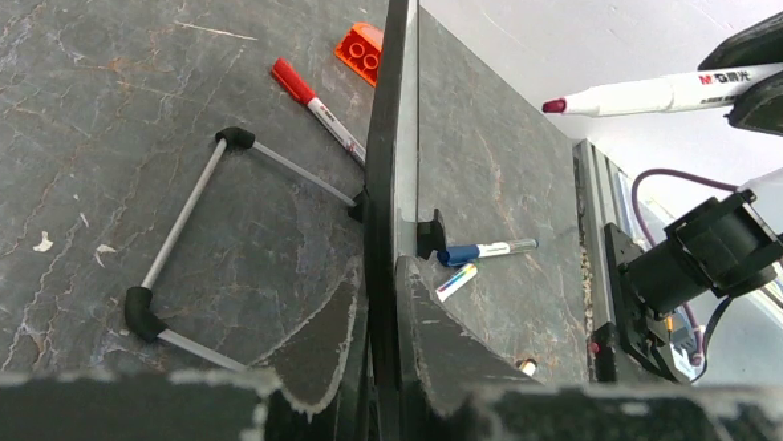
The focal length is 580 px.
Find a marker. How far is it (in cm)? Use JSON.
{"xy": [694, 90], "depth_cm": 14.8}
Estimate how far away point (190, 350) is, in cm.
26.0
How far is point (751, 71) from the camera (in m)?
0.15
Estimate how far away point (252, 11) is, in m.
0.48
